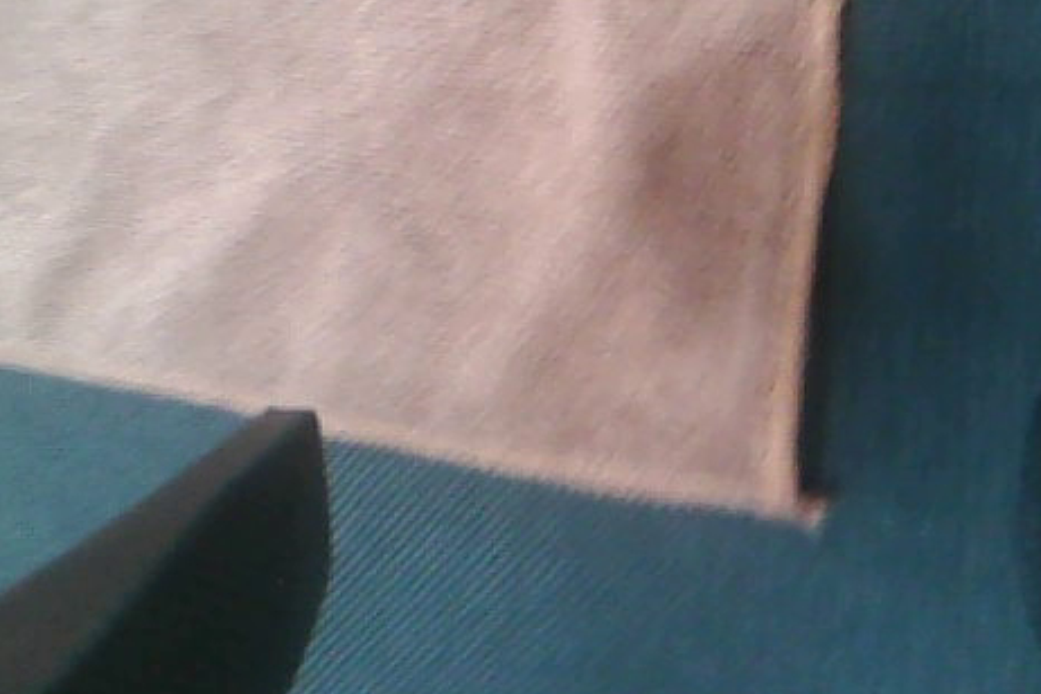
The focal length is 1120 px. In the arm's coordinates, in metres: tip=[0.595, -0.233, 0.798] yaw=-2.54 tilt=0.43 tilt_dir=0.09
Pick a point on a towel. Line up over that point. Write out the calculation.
Towel: at (393, 77)
Going straight down, the gripper lands at: (784, 357)
Gap right in the picture ≈ -0.068 m
Gap up in the picture ≈ 0.039 m
Picture right, in the arm's axes = (cos(yaw), sin(yaw)) = (cos(-2.54), sin(-2.54)) = (-0.824, -0.566)
Picture up, in the arm's axes = (-sin(yaw), cos(yaw)) = (0.566, -0.824)
Move = gap right * picture right + gap up * picture up = -0.068 * (-0.824, -0.566) + 0.039 * (0.566, -0.824) = (0.078, 0.006) m
Goal = tip + move = (0.595, -0.233) + (0.078, 0.006) = (0.673, -0.227) m
Length of the move = sqrt(0.078^2 + 0.006^2) = 0.078 m
Lined up to begin with (within 0.02 m)? 0.078 >= 0.02, so no
